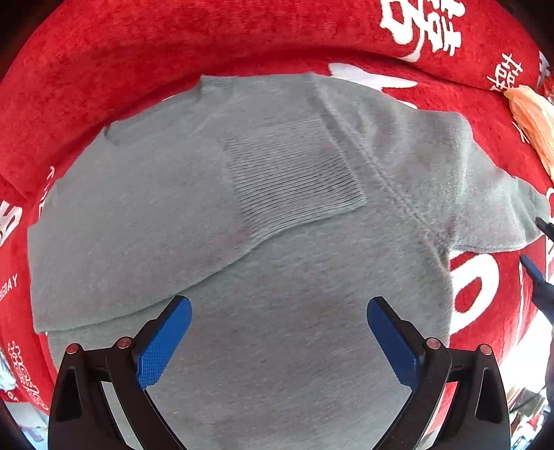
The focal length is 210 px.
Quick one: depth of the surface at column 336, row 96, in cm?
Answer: 20.6 cm
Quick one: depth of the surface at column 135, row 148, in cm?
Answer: 20.2 cm
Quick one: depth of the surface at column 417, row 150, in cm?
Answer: 19.4 cm
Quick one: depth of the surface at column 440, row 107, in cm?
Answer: 22.8 cm
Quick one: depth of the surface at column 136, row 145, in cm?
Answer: 20.3 cm
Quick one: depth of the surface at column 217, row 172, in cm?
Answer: 18.1 cm
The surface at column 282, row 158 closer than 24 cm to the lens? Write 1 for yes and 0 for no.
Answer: 1
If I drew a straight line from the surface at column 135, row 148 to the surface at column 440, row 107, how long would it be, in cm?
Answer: 45.9 cm
